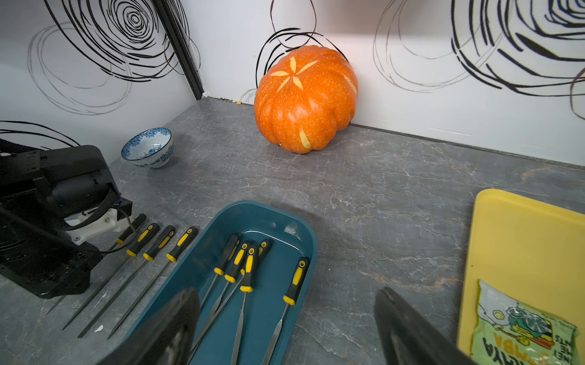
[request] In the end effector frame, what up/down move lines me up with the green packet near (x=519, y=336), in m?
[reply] down 0.154
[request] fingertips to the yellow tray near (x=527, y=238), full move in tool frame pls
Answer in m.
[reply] right 0.340, down 0.110, forward 0.166
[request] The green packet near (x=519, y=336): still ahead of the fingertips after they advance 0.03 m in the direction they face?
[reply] Yes
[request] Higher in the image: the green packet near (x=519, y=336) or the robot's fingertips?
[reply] The robot's fingertips
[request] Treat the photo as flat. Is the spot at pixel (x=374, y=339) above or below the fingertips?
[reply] Below
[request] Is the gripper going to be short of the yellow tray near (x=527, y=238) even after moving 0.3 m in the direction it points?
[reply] No
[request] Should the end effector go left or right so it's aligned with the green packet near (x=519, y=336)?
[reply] right
